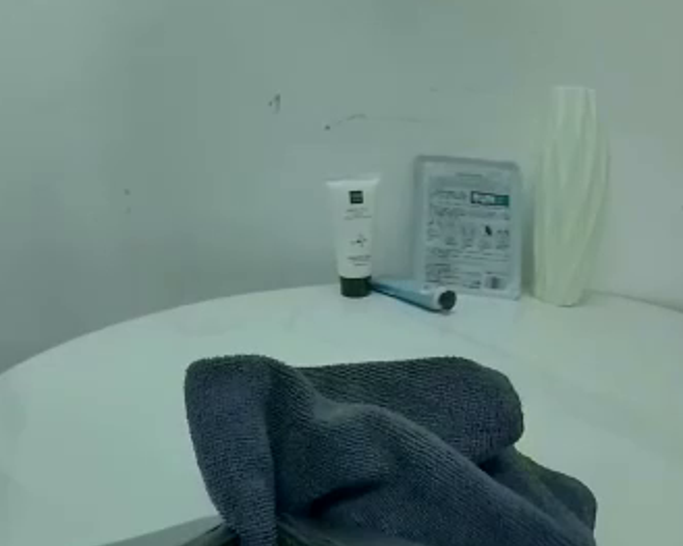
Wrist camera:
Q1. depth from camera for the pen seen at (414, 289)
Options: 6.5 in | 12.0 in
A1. 12.0 in

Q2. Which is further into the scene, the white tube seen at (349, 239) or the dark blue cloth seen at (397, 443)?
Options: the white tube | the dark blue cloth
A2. the white tube

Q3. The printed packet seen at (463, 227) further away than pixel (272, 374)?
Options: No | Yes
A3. Yes

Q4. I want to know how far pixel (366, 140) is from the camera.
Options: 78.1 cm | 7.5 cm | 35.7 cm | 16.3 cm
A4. 35.7 cm

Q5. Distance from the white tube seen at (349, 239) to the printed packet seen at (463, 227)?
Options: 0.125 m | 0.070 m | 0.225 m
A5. 0.125 m

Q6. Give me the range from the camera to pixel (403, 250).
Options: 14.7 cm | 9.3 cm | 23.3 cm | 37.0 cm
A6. 37.0 cm

